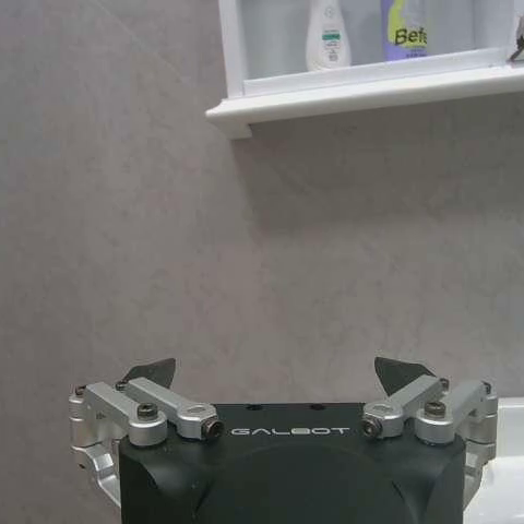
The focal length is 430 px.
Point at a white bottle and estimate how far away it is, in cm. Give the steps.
Pixel: (329, 51)
Endpoints: (308, 36), (345, 32)
Span in the image = sqrt((345 - 308)^2 + (36 - 32)^2) = 37 px
Real span ≈ 3.8 cm
Distance = focal length * real span / span in the image = 430 * 3.8 / 37 = 44.2 cm
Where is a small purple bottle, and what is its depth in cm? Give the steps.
Pixel: (399, 37)
Endpoints: (384, 30), (425, 29)
Span in the image = sqrt((425 - 384)^2 + (30 - 29)^2) = 41 px
Real span ≈ 4.1 cm
Distance = focal length * real span / span in the image = 430 * 4.1 / 41 = 43.0 cm
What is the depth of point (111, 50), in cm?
54.5
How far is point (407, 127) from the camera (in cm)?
51.3
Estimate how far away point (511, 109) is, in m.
0.496
